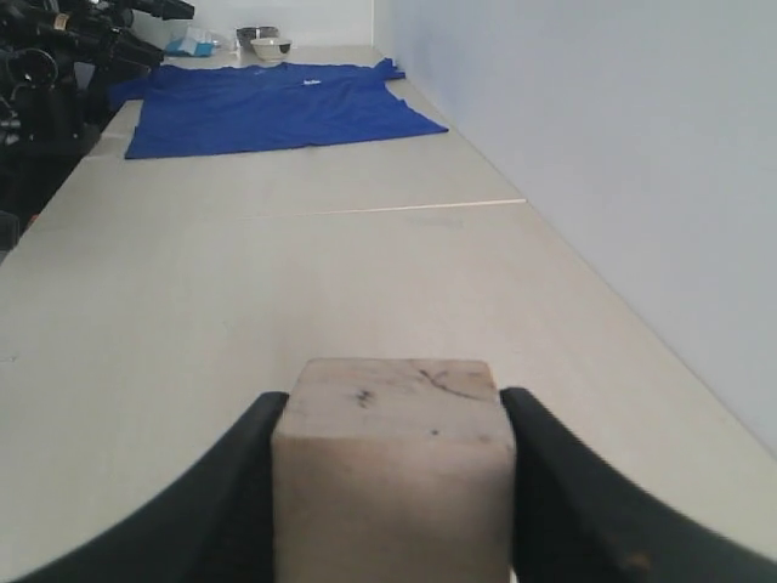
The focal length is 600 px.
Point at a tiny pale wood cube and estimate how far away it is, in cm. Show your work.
Location: (395, 450)
Edges: (273, 471), (514, 471)
Apparent span = 514 - 273 = 241 px
Actual span ≈ 4.0 cm
Depth = focal length × actual span / apparent span = 600 × 4.0 / 241 = 10.0 cm
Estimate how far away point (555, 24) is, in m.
0.772
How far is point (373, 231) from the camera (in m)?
0.809
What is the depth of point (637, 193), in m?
0.628
